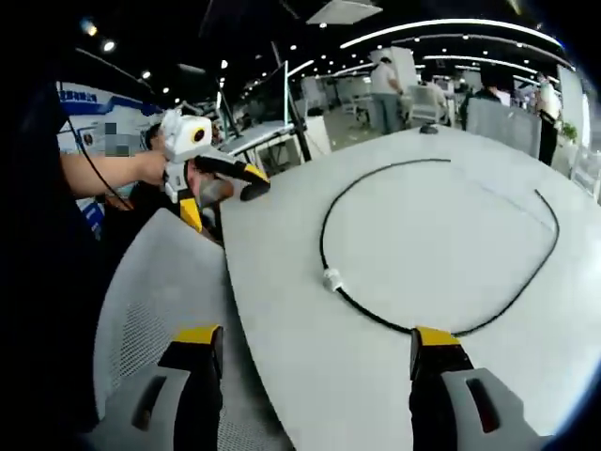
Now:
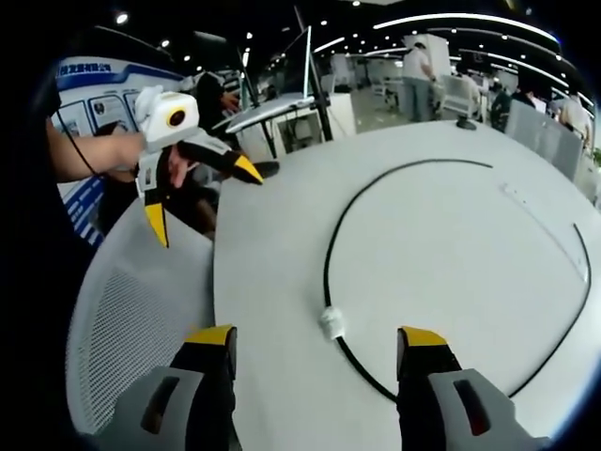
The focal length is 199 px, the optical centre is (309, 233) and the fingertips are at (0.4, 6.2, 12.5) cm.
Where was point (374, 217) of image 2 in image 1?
[355, 212]
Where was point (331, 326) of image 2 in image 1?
[331, 281]
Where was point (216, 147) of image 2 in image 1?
[227, 159]
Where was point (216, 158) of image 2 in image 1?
[228, 166]
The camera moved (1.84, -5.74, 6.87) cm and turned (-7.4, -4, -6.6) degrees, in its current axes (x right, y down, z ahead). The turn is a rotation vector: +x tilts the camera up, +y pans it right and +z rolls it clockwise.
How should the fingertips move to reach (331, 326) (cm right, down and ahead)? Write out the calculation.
Match in image 1: (331, 281)
Lens distortion: too large to triangulate
Depth by eye ~ 17.9 cm
Right of the camera ~ 2.2 cm
Down from the camera ~ 9.1 cm
Offset = (right, down, depth) - fingertips = (2.2, 9.1, 17.9) - (0.4, 6.2, 12.5) = (1.8, 2.9, 5.4) cm
Would closing now pinch that exact spot? no
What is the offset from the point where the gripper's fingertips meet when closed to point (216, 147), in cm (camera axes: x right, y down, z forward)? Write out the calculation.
Match in image 1: (227, 159)
Lens distortion: too large to triangulate
Depth by eye ~ 23.2 cm
Right of the camera ~ -12.7 cm
Down from the camera ~ -11.7 cm
Offset = (right, down, depth) - fingertips = (-12.7, -11.7, 23.2) - (0.4, 6.2, 12.5) = (-13.1, -17.9, 10.7) cm
Would closing now pinch that exact spot? no
